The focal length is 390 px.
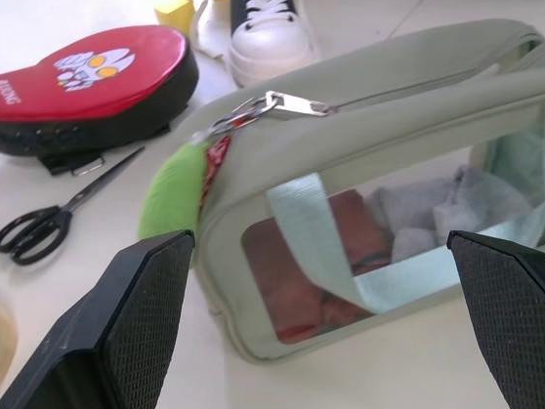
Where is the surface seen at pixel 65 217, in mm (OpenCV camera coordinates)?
(-197, 12, 373)

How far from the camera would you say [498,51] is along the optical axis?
0.707ft

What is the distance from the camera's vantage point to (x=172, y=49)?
17.96 inches

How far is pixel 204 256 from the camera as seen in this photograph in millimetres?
184

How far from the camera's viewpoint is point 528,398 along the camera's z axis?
67mm

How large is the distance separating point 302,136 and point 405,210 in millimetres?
141

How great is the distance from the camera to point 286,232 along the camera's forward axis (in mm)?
179

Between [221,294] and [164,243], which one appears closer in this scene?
[164,243]

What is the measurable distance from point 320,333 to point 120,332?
0.20m

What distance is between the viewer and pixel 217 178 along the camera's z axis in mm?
174

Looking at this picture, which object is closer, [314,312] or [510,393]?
[510,393]

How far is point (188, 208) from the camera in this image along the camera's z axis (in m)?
0.16

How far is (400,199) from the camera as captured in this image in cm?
29.0

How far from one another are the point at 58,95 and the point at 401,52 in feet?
1.19

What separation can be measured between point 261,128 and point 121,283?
12.5 cm

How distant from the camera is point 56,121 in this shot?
39.8 cm

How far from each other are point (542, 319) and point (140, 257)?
0.245 feet

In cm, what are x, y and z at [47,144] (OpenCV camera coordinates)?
(-23.6, -6.3, 41.2)

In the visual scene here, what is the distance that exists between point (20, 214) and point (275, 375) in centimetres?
31.3

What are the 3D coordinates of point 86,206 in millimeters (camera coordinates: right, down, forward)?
(-185, 2, 388)

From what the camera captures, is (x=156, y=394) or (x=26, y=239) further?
(x=26, y=239)

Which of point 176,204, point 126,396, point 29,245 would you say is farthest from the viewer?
point 29,245

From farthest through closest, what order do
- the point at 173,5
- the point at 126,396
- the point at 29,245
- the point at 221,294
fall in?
1. the point at 173,5
2. the point at 29,245
3. the point at 221,294
4. the point at 126,396
